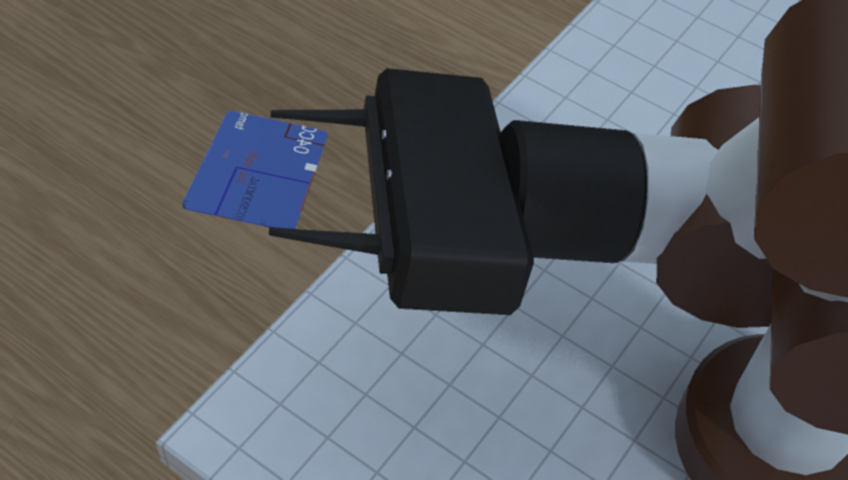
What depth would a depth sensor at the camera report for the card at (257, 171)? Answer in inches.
21.3
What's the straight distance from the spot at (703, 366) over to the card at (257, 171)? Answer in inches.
11.1
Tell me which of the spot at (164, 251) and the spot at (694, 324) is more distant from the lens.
spot at (164, 251)
